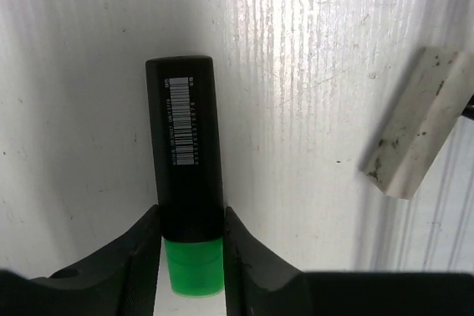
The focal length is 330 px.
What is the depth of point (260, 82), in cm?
12.5
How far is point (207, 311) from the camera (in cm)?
17.9
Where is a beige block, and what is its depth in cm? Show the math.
Position in the image: (411, 125)
Opposite edges: (382, 191), (456, 51)
Size in the image = √((456 - 382)² + (191 - 51)²) = 158 px
Actual size ≈ 5.3 cm
Distance from the camera = focal length · actual size / size in the image = 330 · 5.3 / 158 = 11.1 cm
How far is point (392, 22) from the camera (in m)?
0.116
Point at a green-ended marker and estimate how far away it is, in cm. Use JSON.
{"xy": [184, 146], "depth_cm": 12.1}
